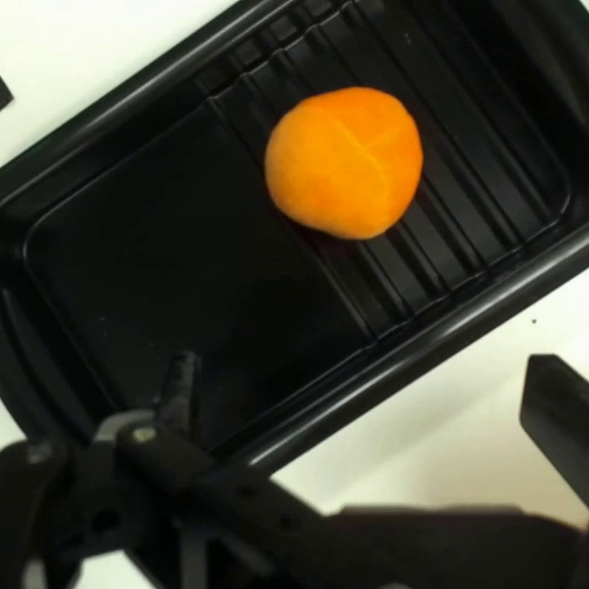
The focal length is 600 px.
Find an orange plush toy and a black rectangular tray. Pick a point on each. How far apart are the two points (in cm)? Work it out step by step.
Orange plush toy: pixel (346, 164), depth ≈ 20.2 cm
Black rectangular tray: pixel (502, 307), depth ≈ 21.8 cm
Difference across the image ≈ 7.7 cm
Depth difference = 21.8 - 20.2 = 1.6 cm
Total distance = √(difference across the image² + depth difference²) = √(7.7² + 1.6²) = 7.9 cm
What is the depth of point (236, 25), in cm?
22.5
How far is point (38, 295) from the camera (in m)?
0.251
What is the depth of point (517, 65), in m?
0.233
